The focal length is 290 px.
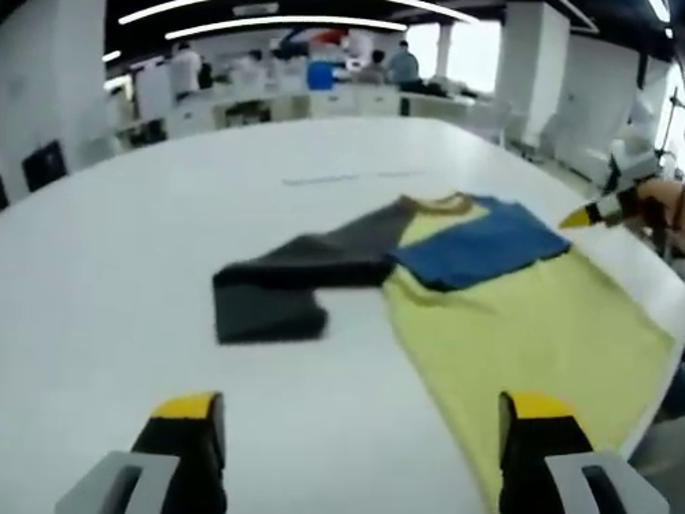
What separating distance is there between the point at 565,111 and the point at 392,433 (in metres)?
4.909

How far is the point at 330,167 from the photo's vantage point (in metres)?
0.554

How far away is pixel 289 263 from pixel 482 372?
8.02 inches

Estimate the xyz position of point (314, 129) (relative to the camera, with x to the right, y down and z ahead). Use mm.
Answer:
(-90, -395, 843)

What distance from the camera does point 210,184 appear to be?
1.650 feet

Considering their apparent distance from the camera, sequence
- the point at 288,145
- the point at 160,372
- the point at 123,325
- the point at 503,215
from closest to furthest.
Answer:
the point at 160,372 → the point at 123,325 → the point at 503,215 → the point at 288,145

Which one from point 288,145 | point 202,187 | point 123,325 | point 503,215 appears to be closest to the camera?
point 123,325

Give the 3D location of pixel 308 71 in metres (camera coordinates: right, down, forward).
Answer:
(-0.299, -1.546, 2.073)

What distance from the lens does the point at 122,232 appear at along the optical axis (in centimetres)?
37.5

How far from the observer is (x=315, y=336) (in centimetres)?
23.8

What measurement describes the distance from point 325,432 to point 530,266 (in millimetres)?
312

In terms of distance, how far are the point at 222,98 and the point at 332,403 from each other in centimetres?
240.5

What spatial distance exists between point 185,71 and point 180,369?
4.497 meters

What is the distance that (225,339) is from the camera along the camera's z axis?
23.0 cm

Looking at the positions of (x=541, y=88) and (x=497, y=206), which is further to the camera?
(x=541, y=88)

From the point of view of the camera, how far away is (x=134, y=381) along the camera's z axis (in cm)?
18.6

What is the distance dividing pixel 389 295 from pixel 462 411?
0.127 metres

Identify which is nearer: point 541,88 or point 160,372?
point 160,372

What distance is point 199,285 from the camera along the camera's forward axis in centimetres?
28.4

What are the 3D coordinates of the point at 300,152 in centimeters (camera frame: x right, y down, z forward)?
(-9.8, -24.0, 64.0)

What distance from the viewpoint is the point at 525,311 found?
256 mm

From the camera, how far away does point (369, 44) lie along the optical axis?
488.3 cm

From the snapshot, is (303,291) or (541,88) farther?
(541,88)
